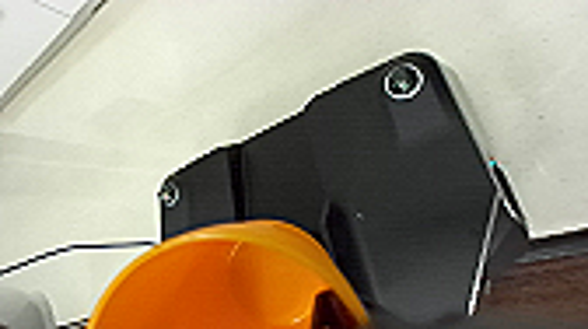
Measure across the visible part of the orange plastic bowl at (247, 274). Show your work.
Actual span ≈ 9.1 cm
Opposite edges: (120, 274), (341, 274)
Span in pixels = 341 - 120 = 221 px
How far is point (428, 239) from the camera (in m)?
0.41
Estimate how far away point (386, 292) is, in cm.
41.8
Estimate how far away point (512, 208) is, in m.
0.41
